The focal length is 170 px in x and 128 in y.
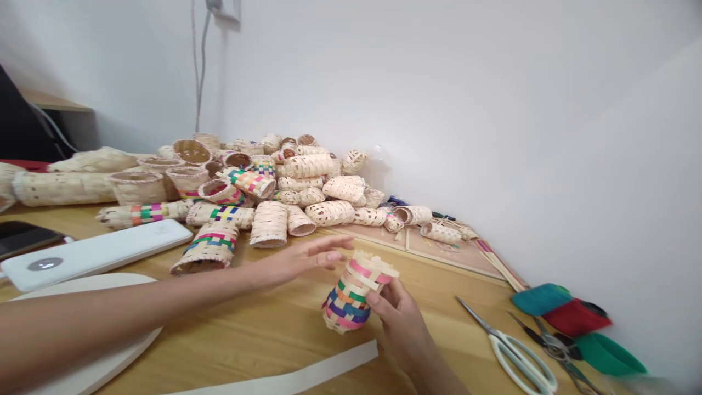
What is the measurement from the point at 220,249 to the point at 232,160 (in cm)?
35.9

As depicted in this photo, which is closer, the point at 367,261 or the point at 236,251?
the point at 367,261

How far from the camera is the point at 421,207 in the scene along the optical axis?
60.0 cm

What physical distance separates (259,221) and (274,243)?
66mm

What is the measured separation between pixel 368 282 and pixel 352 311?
1.89 inches

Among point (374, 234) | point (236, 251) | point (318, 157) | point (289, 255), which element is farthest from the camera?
point (374, 234)

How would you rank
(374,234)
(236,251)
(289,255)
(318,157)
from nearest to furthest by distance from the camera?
(289,255), (236,251), (318,157), (374,234)

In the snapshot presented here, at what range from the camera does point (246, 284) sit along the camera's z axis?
18.6cm

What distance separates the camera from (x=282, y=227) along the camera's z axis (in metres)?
0.336

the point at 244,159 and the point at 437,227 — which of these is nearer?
the point at 244,159

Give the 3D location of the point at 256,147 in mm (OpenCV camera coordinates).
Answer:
(-270, -199, 507)

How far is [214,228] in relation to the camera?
29.3 cm

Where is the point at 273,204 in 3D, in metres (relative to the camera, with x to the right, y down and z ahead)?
(-0.155, 0.016, 0.359)

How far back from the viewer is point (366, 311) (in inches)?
8.42

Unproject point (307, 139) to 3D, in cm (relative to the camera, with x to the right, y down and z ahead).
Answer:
(-15.2, -28.4, 63.0)

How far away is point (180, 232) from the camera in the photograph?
11.73 inches

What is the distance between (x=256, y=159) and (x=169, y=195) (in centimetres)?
20.9

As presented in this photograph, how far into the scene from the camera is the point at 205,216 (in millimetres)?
328

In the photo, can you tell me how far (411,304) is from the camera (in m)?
0.225

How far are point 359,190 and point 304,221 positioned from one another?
18.3 cm

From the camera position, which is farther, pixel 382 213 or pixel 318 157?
pixel 382 213

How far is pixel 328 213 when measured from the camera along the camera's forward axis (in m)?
0.421

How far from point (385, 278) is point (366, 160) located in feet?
1.791
